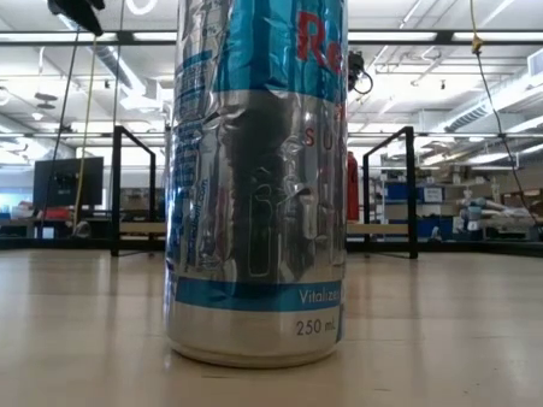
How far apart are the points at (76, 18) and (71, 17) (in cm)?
1.0
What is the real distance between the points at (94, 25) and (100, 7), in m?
0.068
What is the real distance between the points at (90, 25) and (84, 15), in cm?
1.8
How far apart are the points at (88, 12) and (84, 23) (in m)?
0.019
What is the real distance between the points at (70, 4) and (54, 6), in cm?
3.2
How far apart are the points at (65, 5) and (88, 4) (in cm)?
3.0
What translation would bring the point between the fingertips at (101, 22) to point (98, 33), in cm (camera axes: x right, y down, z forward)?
-1.5, 0.3, 2.8
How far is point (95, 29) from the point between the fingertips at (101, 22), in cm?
3.3
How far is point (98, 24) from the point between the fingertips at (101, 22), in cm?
3.4
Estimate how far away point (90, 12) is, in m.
0.554
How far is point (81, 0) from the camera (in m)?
0.554
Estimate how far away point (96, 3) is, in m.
0.486
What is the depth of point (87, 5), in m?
0.555
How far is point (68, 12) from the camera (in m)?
0.544
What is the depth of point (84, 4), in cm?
55.4
